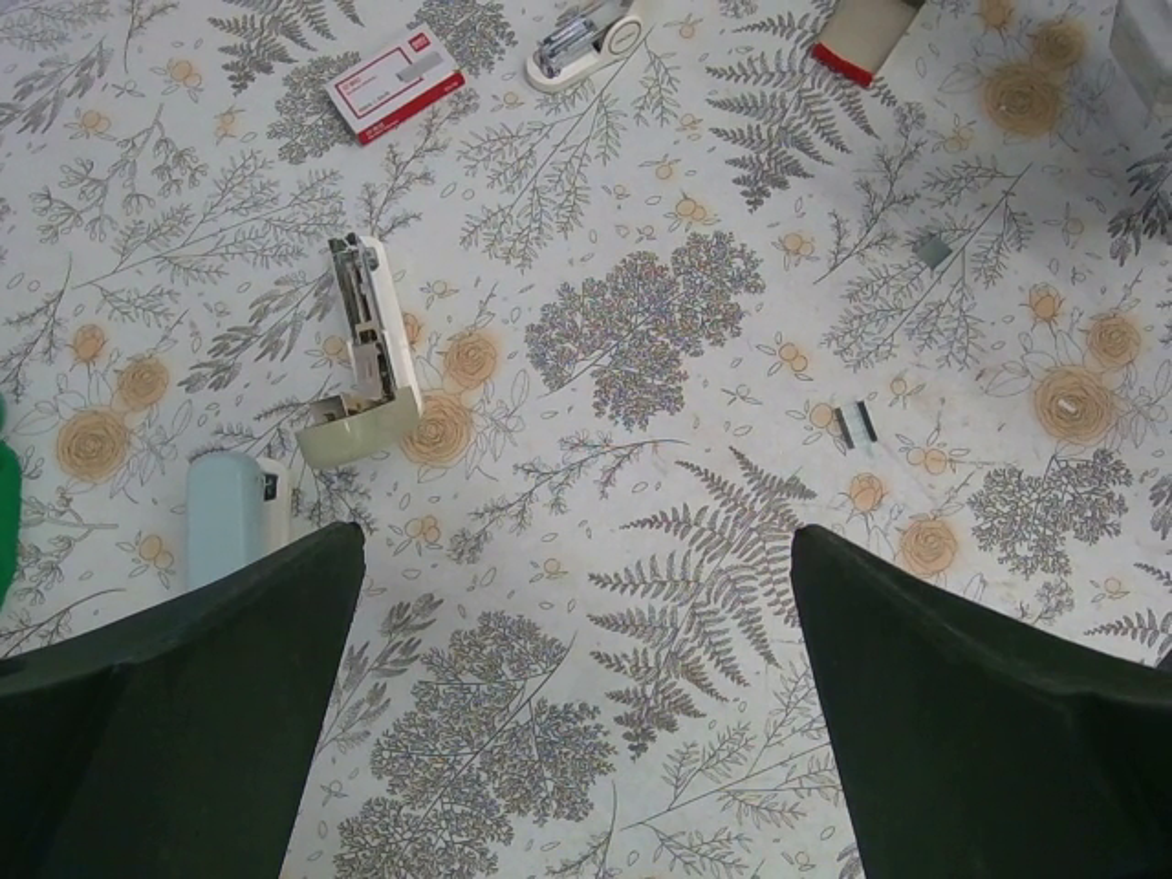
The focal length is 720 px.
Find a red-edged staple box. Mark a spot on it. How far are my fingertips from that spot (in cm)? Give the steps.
Where the fingertips would meet: at (571, 538), depth ≈ 14.9 cm
Red-edged staple box: at (385, 90), depth ≈ 38.7 cm
Forward = object depth - fingertip depth = 38.7 - 14.9 = 23.8 cm
Right of the fingertips ≈ -10.8 cm
Down from the fingertips ≈ -21.5 cm
Total distance = √(forward² + right² + down²) = √(23.8² + (-10.8)² + (-21.5)²) = 33.8 cm
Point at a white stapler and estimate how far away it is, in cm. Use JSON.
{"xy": [356, 425], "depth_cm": 25.4}
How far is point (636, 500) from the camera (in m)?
0.36
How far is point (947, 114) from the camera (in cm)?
38.8
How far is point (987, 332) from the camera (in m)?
0.37
